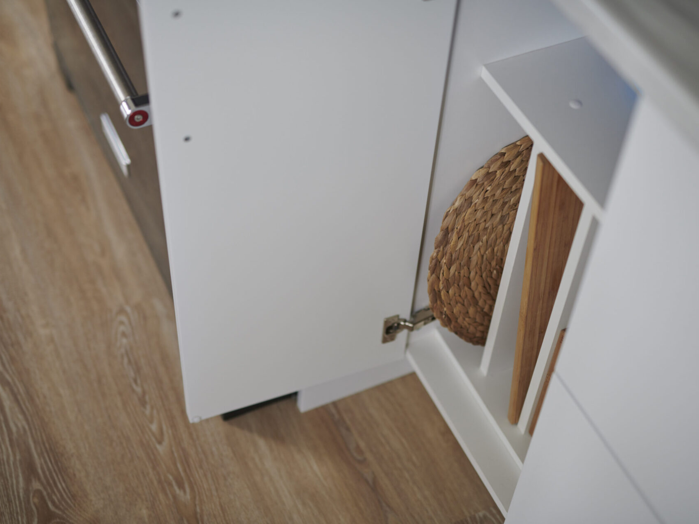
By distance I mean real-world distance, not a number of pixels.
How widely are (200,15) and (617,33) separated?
12.3 inches

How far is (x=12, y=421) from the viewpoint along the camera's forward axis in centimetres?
102

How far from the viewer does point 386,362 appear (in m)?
1.00

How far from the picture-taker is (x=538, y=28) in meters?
0.71

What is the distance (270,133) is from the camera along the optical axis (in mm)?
654

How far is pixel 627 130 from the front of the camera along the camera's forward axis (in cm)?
68

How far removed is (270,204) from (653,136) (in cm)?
41

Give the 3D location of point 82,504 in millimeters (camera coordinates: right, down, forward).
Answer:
(-360, 328, 944)

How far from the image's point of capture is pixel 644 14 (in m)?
0.41

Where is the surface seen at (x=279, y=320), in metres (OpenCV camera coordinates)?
(-0.08, 0.07, 0.84)

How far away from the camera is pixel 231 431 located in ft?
3.43

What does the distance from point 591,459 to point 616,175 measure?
233 mm

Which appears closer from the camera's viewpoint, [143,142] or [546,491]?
[546,491]

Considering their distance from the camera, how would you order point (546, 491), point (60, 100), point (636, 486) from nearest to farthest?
point (636, 486) < point (546, 491) < point (60, 100)

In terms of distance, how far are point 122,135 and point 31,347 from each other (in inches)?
15.2

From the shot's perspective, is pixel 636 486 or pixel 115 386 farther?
pixel 115 386

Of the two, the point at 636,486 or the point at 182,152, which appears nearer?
the point at 636,486

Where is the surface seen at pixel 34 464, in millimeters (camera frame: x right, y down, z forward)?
(-442, 284, 978)

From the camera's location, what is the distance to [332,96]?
65 centimetres

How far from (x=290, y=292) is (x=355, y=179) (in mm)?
166

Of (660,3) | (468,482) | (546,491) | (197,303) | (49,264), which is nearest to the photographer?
(660,3)

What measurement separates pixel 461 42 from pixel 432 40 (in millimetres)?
42

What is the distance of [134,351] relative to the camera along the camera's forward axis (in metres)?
1.13
